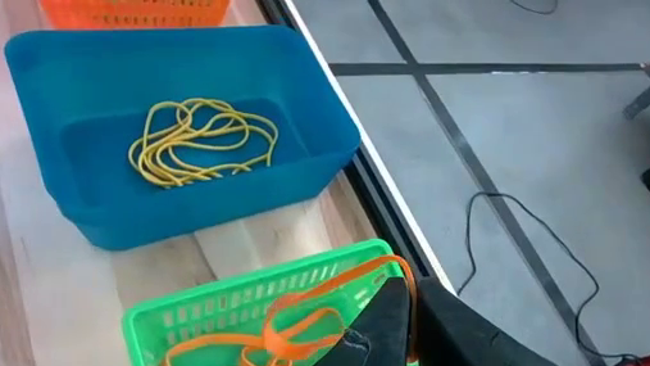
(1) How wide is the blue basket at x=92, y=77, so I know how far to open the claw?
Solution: 13.4 centimeters
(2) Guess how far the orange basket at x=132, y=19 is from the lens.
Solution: 33.3 centimeters
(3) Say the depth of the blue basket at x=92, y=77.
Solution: 27.5 centimeters
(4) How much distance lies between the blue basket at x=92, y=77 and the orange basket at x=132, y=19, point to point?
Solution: 8.9 centimeters
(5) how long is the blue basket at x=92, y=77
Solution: 18.7 centimeters
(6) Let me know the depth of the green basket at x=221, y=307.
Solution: 23.0 centimeters
